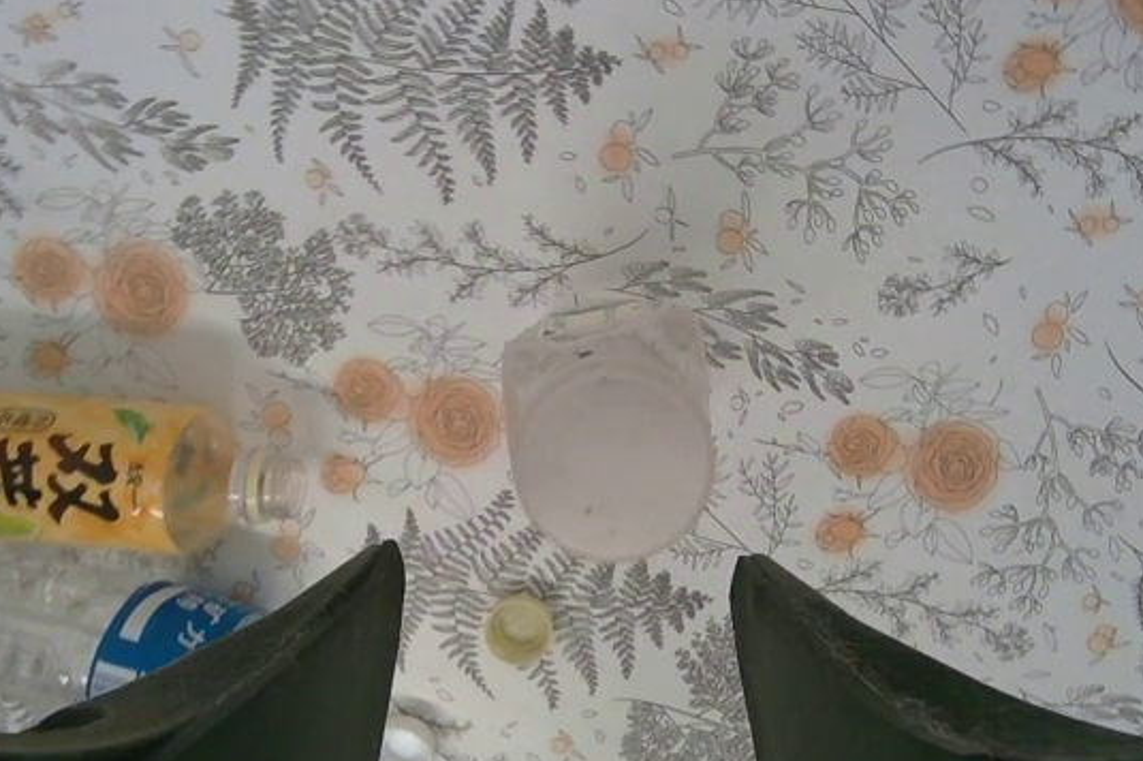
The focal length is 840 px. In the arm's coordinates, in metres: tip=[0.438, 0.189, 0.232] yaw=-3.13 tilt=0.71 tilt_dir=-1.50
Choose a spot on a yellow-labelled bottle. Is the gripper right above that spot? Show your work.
Yellow-labelled bottle: pixel (152, 477)
Where the gripper would land: (571, 544)
Offset right in the picture ≈ -0.166 m
Offset up in the picture ≈ -0.015 m (as if seen from straight overhead; perspective puts the point's pixel above the landing spot)
Picture right, in the arm's axes = (cos(yaw), sin(yaw)) = (cos(-3.13), sin(-3.13)) = (-1.000, -0.012)
Picture up, in the arm's axes = (-sin(yaw), cos(yaw)) = (0.012, -1.000)
Move = offset right × picture right + offset up × picture up = -0.166 × (-1.000, -0.012) + (-0.015) × (0.012, -1.000) = (0.166, 0.017) m
Target = tip + move = (0.438, 0.189) + (0.166, 0.017) = (0.604, 0.206) m
Distance to move = √(0.166² + 0.017²) = 0.167 m
Lined up (within 0.02 m)? 0.167 ≥ 0.02, so no
